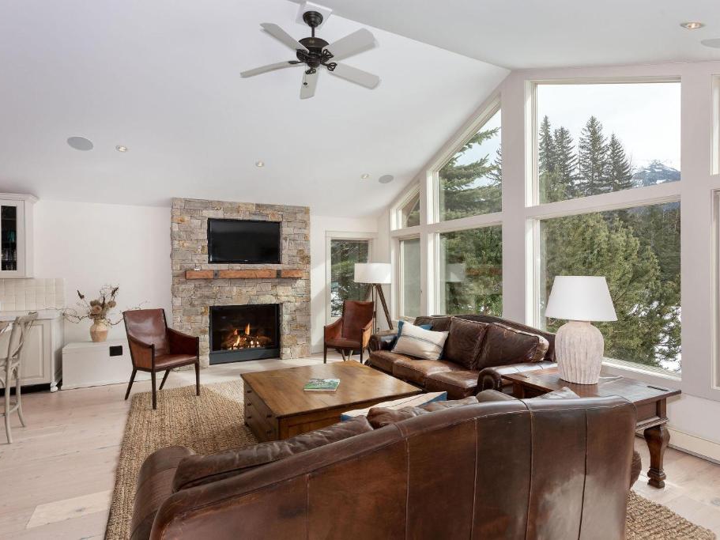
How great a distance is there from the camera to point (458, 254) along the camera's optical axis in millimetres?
5636

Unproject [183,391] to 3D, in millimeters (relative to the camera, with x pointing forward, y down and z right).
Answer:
(4563, 1362, -1977)

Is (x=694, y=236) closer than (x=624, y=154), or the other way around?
(x=694, y=236)

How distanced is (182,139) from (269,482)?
4.29 m

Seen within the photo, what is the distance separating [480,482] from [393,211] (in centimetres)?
589

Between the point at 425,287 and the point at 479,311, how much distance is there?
1047 millimetres

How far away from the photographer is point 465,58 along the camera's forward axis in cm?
406

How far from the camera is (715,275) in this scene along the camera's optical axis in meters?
3.04

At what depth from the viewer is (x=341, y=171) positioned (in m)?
5.67

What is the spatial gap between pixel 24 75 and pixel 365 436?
404 cm

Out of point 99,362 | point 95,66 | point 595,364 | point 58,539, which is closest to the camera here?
point 58,539

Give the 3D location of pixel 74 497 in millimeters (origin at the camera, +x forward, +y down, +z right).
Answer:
(2481, 1398, -1754)

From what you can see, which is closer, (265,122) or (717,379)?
(717,379)

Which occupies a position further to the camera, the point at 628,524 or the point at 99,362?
the point at 99,362

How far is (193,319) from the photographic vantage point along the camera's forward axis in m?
5.65

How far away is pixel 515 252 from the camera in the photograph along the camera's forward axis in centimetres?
455

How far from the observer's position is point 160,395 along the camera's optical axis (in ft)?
14.5

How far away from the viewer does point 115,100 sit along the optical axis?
3.71 metres

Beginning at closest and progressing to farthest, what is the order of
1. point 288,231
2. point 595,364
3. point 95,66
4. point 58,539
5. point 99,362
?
point 58,539 < point 595,364 < point 95,66 < point 99,362 < point 288,231

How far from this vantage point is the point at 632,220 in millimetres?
3623

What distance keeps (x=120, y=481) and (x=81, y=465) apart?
1.62 ft

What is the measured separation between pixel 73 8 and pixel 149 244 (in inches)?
131

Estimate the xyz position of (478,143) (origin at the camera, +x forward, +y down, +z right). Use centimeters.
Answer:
(530, -161, 150)
